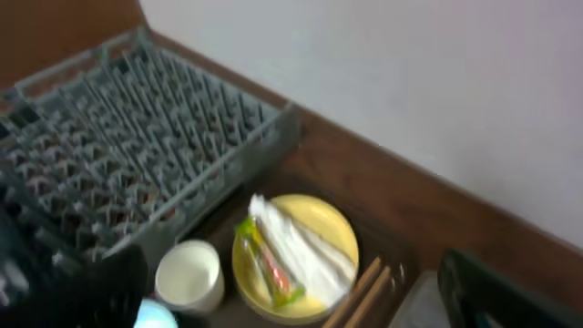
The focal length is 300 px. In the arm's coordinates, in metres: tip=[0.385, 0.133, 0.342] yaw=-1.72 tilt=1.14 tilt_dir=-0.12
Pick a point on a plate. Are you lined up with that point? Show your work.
Plate: at (319, 224)
Going straight down, the gripper lands: below the image
Gap right in the image ≈ 0.027 m
Gap up in the image ≈ 0.202 m
Image right, in the arm's axes = (cos(yaw), sin(yaw)) = (cos(-1.72), sin(-1.72)) = (-0.149, -0.989)
Image up, in the arm's axes = (-sin(yaw), cos(yaw)) = (0.989, -0.149)
Move = gap right × image right + gap up × image up = 0.027 × (-0.149, -0.989) + 0.202 × (0.989, -0.149) = (0.196, -0.057) m
Goal = tip + move = (0.385, 0.133) + (0.196, -0.057) = (0.581, 0.076) m
Distance to move = √(0.196² + (-0.057)²) = 0.204 m
Lined up (within 0.02 m)? 0.204 ≥ 0.02, so no
